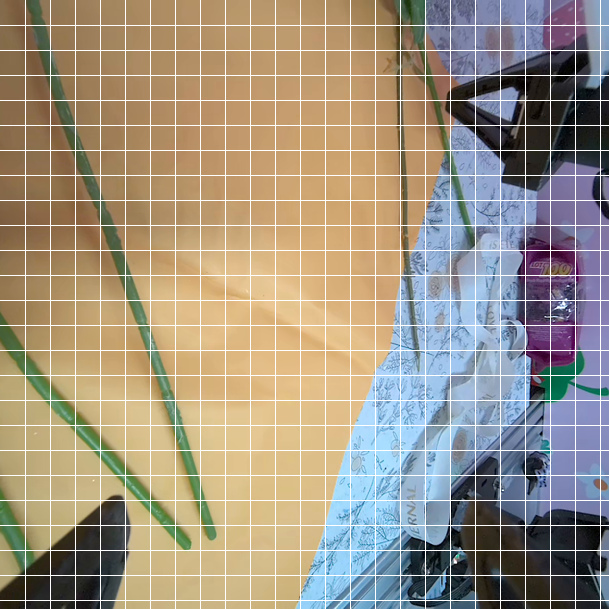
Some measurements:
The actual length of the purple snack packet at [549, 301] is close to 158 millimeters.
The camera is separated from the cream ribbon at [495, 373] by 419 millimeters.
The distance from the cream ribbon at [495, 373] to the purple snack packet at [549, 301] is 129 millimeters.
